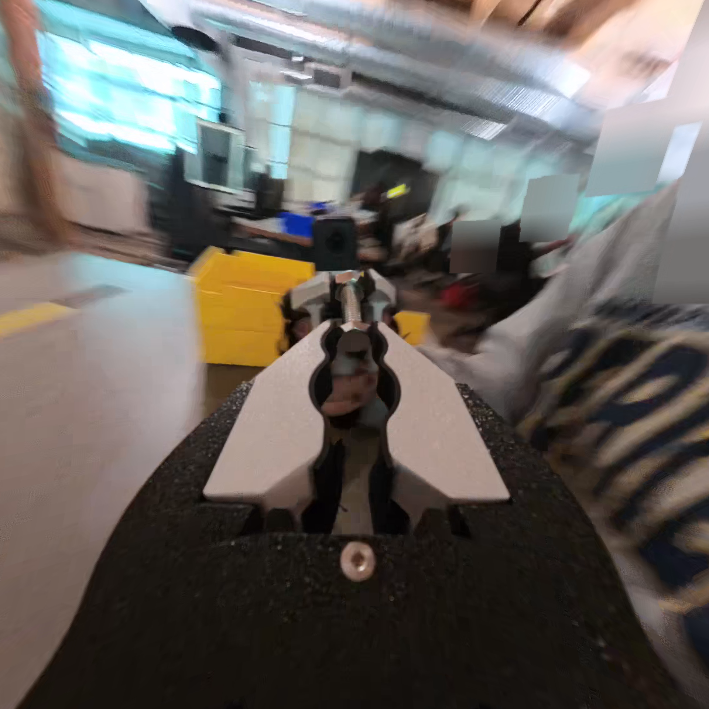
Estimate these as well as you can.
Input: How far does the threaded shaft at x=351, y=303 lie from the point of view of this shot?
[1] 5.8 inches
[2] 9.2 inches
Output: 1
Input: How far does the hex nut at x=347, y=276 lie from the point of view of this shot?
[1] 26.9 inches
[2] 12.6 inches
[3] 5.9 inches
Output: 3
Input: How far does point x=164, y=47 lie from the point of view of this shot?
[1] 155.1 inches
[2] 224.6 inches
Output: 1
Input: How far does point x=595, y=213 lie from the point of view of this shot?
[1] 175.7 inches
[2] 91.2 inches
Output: 1
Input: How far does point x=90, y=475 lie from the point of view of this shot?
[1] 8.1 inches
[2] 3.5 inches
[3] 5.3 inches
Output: 1
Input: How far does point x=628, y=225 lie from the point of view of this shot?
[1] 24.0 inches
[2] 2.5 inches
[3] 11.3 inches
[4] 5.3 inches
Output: 3
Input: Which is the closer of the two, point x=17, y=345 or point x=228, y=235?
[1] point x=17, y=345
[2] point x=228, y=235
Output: 1
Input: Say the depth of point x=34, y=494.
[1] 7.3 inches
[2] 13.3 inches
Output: 1
